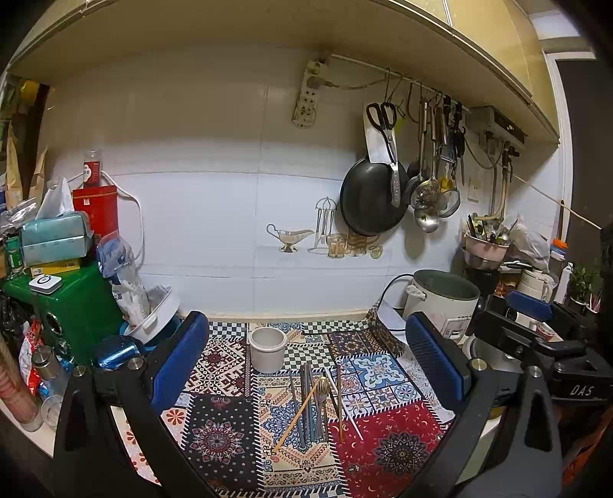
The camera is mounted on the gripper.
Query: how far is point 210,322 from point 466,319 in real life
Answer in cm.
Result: 79.1 centimetres
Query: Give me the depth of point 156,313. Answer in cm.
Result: 44.4 centimetres
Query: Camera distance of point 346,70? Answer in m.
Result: 0.535 metres
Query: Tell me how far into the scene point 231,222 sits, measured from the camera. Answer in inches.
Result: 23.9 inches
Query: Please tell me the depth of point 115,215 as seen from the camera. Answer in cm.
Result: 49.9 centimetres
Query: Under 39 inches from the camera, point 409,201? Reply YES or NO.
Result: YES
